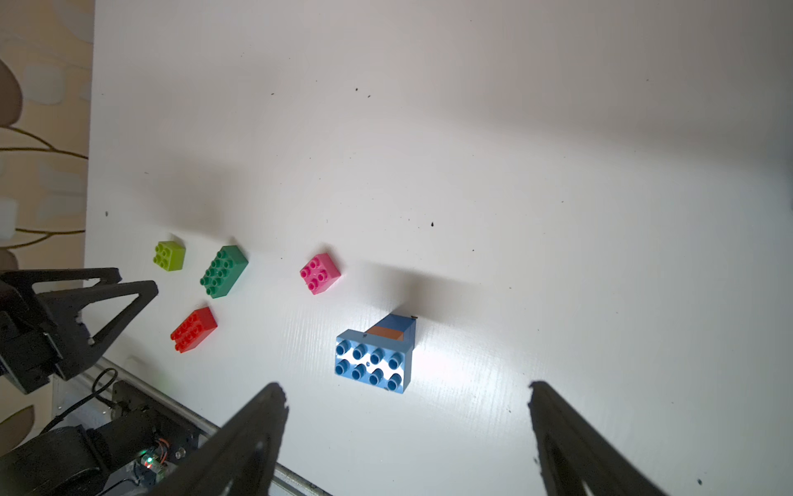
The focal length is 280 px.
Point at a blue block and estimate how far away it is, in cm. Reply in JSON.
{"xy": [373, 358], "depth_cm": 22.3}
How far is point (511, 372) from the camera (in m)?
0.262
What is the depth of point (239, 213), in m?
0.365
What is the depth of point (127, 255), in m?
0.457
